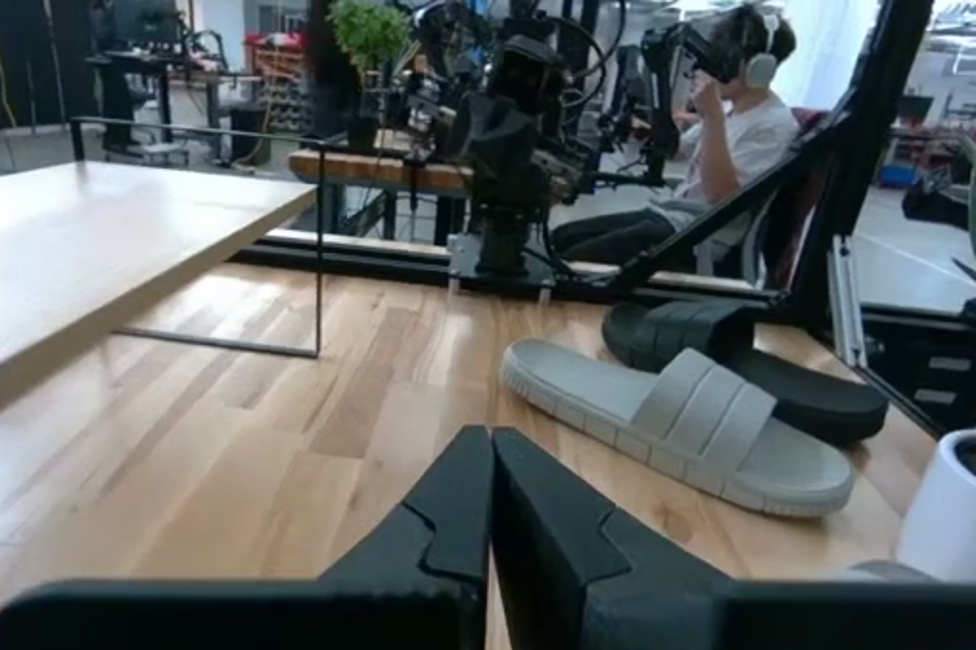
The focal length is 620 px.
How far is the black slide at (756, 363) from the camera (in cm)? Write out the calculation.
Physical size ≈ 24.9 cm
Endpoints: (612, 308), (884, 413)
Apparent size = sqrt((884 - 612)^2 + (413 - 308)^2) = 292 px
Distance = focal length * physical size / apparent size = 620 * 24.9 / 292 = 52.9 cm
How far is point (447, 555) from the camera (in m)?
0.063
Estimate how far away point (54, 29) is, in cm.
438.5
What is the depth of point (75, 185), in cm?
42.4
